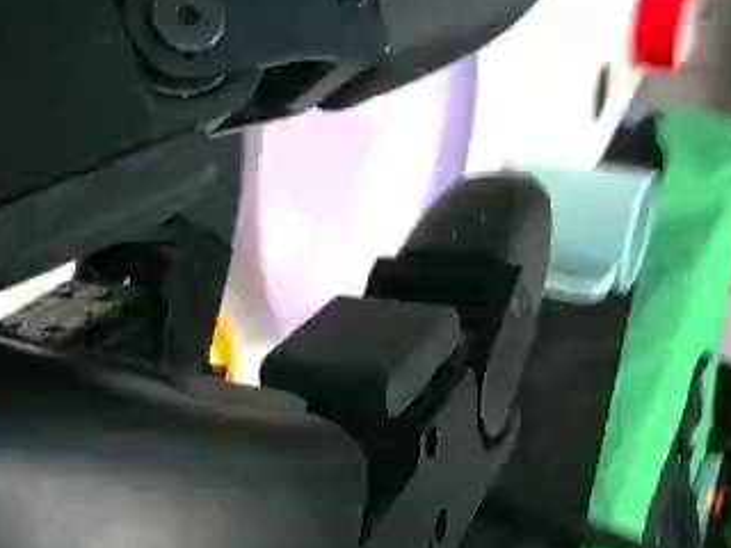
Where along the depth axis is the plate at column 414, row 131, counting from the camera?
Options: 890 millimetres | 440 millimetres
440 millimetres
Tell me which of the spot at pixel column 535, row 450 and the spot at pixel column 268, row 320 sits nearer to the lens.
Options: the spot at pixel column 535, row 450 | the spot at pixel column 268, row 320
the spot at pixel column 268, row 320
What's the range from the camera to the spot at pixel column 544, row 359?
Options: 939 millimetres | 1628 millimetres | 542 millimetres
939 millimetres
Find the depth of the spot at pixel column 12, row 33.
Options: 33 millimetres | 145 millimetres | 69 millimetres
69 millimetres
